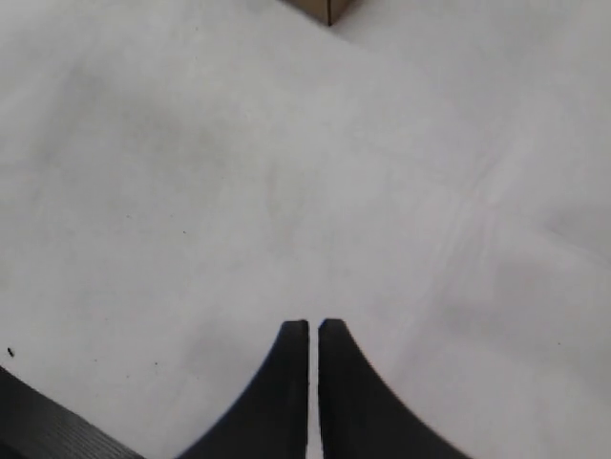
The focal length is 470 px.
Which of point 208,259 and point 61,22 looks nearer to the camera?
point 208,259

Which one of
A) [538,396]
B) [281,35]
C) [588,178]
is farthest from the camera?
[281,35]

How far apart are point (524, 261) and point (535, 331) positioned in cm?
5.5

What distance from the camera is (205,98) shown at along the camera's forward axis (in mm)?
436

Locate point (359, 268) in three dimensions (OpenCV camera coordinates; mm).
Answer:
(42, 48, 389)

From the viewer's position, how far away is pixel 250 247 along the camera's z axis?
0.398 metres

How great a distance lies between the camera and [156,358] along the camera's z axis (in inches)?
14.90

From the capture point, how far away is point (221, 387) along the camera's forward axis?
37.0cm

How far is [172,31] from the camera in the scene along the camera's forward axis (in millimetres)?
455

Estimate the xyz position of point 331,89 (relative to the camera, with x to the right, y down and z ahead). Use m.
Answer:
(0.021, -0.111, 0.431)

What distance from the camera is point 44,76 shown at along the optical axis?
0.450m

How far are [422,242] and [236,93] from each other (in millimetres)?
215

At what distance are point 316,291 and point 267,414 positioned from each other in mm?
311

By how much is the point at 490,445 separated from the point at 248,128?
1.050 feet

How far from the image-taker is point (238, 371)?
37.3cm

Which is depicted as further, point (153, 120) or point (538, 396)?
point (153, 120)

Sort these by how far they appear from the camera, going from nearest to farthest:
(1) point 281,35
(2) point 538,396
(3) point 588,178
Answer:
(2) point 538,396
(3) point 588,178
(1) point 281,35

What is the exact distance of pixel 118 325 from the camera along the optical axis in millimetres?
387

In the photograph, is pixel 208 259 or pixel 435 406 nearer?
pixel 435 406

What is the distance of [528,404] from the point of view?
0.356m

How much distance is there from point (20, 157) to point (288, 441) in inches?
17.81

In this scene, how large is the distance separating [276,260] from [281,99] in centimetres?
14.8

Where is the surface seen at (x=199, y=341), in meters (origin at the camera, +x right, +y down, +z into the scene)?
(-0.088, 0.106, 0.380)
